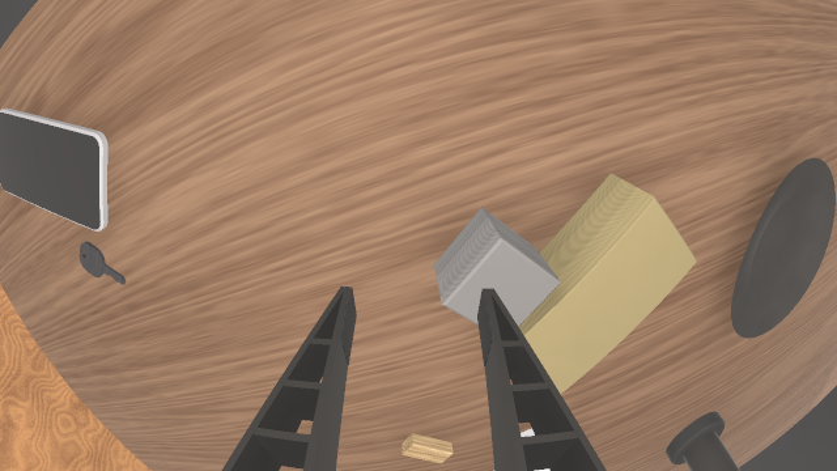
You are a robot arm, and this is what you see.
Is the box at pixel (x=604, y=279) right of the gripper or left of it? Answer in a sentence. The box at pixel (x=604, y=279) is positioned to the gripper's right.
Left or right: where is the key at pixel (x=97, y=263) relative to the jaws? Answer in a sentence. Measured against the claw, the key at pixel (x=97, y=263) lies left.
How long is a straight line from the fingertips to the point at (x=409, y=106), in inches? Answer in a sentence. Measured at the fingertips, my distance to the point at (x=409, y=106) is 3.8 inches.
Would you say the plate at pixel (x=785, y=249) is less than 20 inches from the gripper's fingertips? Yes.
Exercise: find the lateral displacement from the fingertips to the cube at pixel (x=493, y=267). Use inches. Answer in a sentence. The horizontal offset in the image from the tool tip to the cube at pixel (x=493, y=267) is 1.4 inches right.
